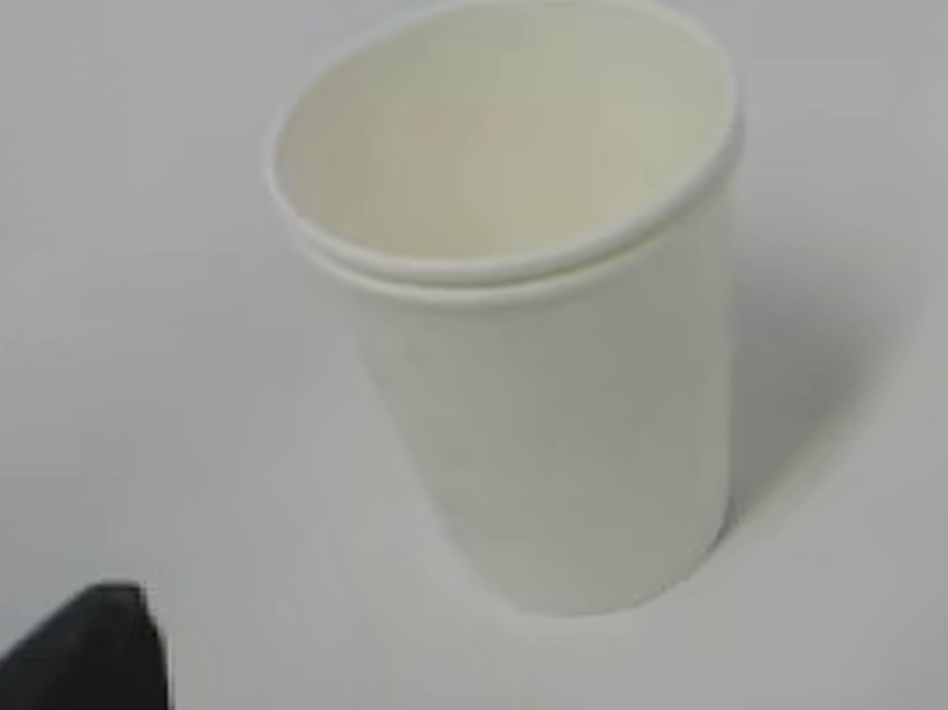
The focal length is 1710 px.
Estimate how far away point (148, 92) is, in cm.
45.8
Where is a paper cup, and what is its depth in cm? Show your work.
Position in the image: (505, 173)
Edge pixels: (346, 294), (730, 308)
Size in the image = √((730 − 346)² + (308 − 294)²) = 384 px
Real size ≈ 6.3 cm
Depth = focal length × real size / size in the image = 1710 × 6.3 / 384 = 28.1 cm
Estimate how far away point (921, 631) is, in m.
0.293
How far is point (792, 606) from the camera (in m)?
0.300
